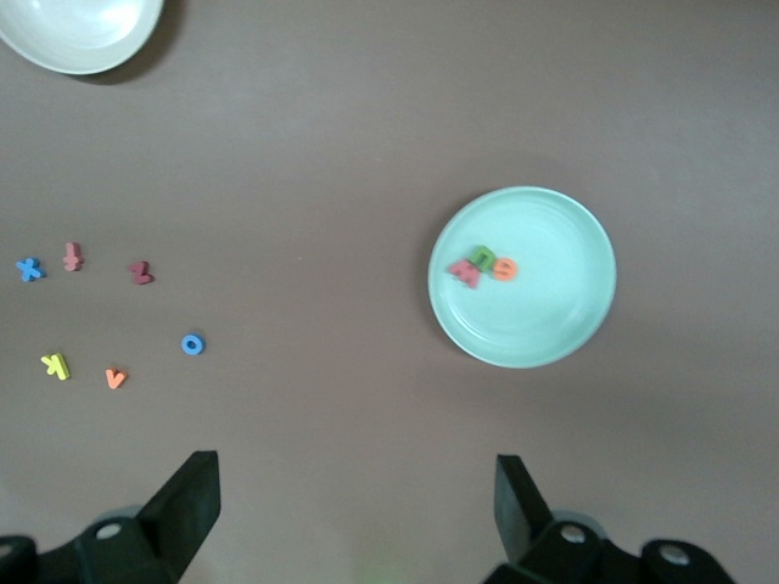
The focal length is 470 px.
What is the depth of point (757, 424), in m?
0.56
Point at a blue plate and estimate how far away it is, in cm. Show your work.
Pixel: (526, 321)
Opposite edges: (429, 276), (615, 276)
Size in the image = 615 − 429 = 186 px
True size ≈ 19.9 cm
Distance from the camera = focal length × true size ÷ size in the image = 470 × 19.9 ÷ 186 = 50.3 cm
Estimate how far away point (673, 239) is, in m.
0.51
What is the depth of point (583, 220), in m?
0.50
